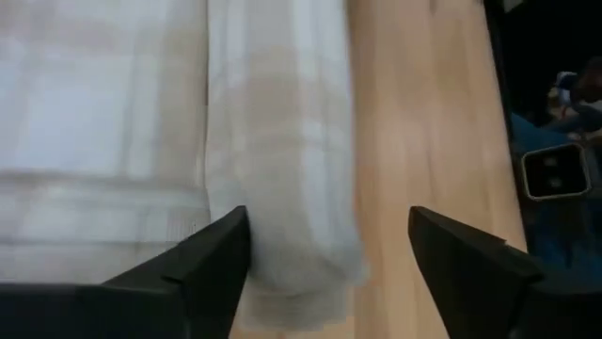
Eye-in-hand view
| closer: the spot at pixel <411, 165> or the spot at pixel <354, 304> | the spot at pixel <354, 304> |
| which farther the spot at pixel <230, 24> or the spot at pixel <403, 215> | the spot at pixel <403, 215> |
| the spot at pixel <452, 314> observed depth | 8 cm |
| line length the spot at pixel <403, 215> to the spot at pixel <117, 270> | 17 cm |
